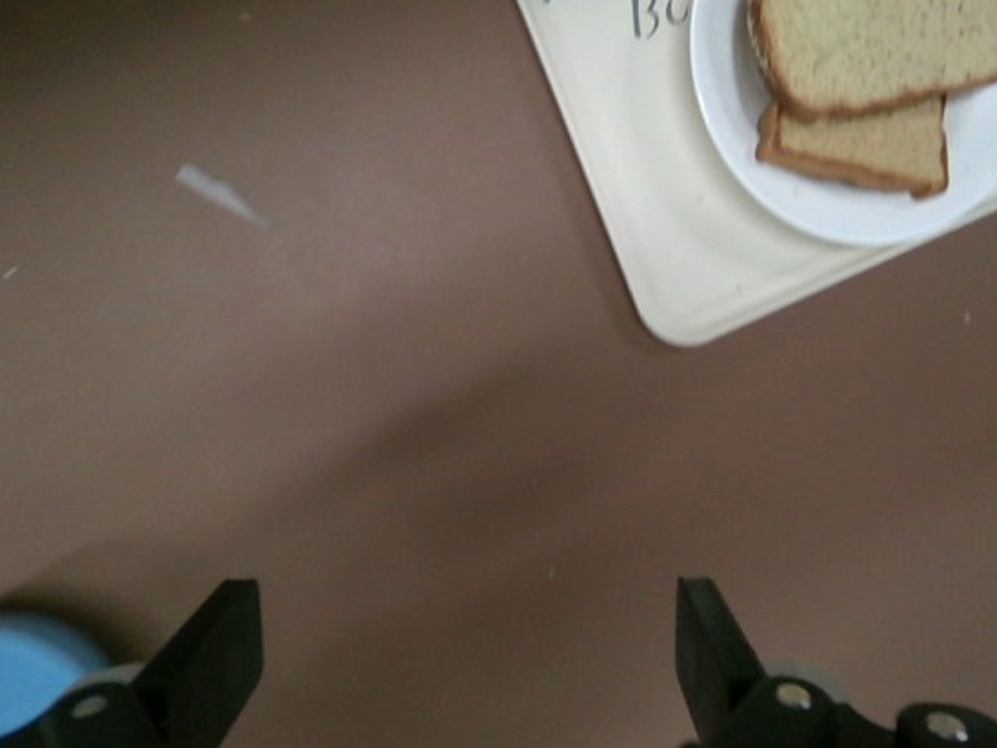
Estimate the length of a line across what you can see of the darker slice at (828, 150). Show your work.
Real size ~ 11.3 cm
Edge pixels: (757, 152), (945, 147)
Apparent size = sqrt((945 - 757)**2 + (152 - 147)**2) = 188 px
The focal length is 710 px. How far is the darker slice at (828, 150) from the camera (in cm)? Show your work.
Distance from the camera = focal length * real size / apparent size = 710 * 11.3 / 188 = 42.7 cm
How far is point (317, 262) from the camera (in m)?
0.399
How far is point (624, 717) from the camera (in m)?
0.450
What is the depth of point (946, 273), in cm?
46.1
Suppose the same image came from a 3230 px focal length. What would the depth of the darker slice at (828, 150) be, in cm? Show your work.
Distance from the camera = focal length * real size / apparent size = 3230 * 11.3 / 188 = 194.1 cm
